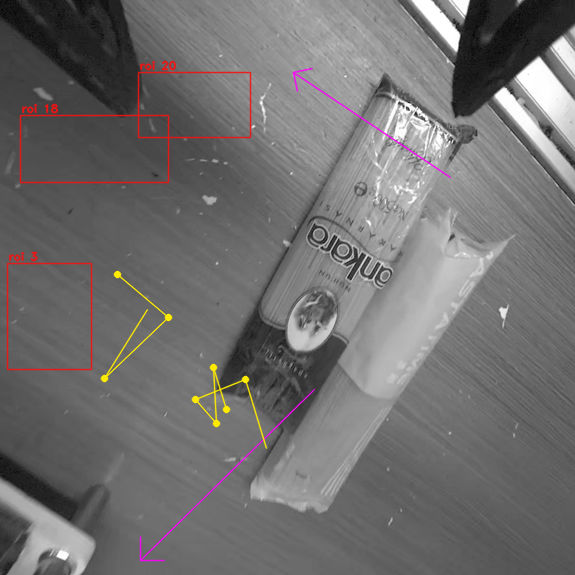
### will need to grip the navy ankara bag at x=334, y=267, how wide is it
8.1 centimetres

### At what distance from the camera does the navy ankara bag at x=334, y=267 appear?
25.4 centimetres

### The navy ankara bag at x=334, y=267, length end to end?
25.6 centimetres

